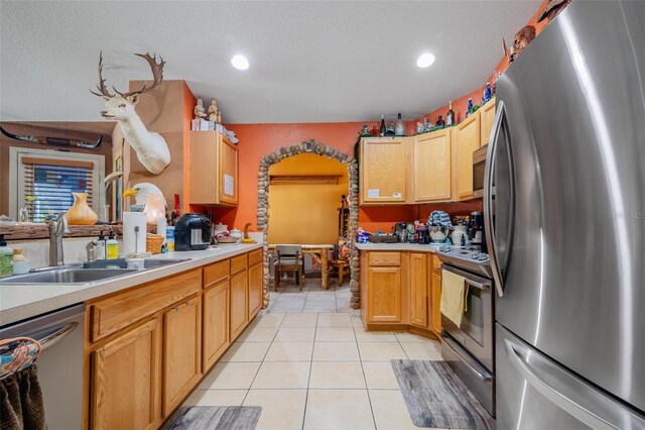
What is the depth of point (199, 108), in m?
2.998
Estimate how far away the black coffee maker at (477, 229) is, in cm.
221.5
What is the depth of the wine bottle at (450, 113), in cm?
293.9
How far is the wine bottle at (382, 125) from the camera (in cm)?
331.6
